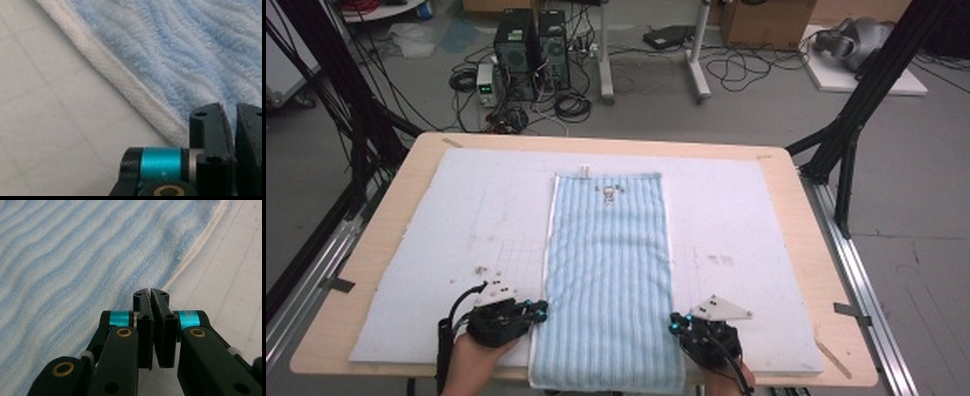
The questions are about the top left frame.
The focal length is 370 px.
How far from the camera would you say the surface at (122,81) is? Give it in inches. The photo places the surface at (122,81) at a depth of 5 inches.
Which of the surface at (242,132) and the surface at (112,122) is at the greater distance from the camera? Looking at the surface at (242,132) and the surface at (112,122), the one further back is the surface at (112,122).
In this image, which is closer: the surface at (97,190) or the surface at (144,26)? The nearer to the camera, of the surface at (97,190) and the surface at (144,26), is the surface at (97,190).
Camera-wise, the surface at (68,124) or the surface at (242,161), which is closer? Comparing the surface at (68,124) with the surface at (242,161), the nearer to the camera is the surface at (242,161).
